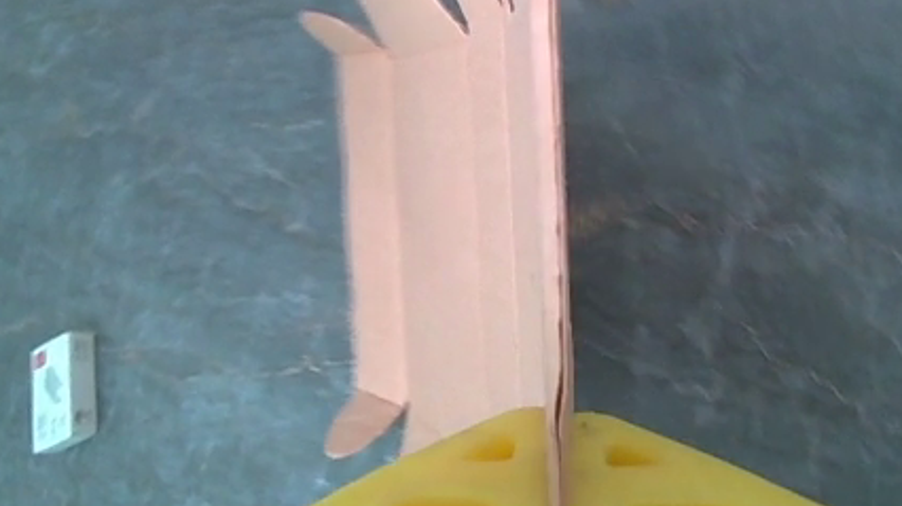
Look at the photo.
Depth to the small white carton, please. In millimetres, please. Digits only.
426
longest dimension the small white carton
In millimetres, please. Digits only.
59
